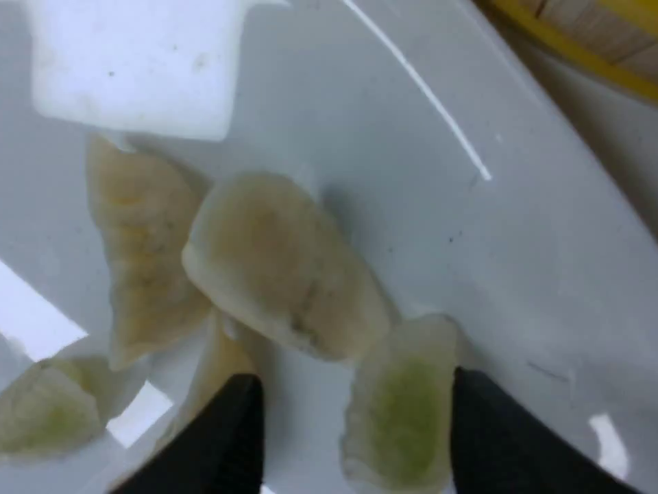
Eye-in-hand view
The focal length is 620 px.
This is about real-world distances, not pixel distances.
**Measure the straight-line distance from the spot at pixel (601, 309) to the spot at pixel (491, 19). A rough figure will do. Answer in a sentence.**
They're about 7 centimetres apart.

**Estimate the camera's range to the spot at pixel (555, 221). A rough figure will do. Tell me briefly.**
Depth: 14 centimetres.

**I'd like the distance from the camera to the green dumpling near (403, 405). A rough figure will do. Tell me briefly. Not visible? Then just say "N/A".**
Roughly 15 centimetres.

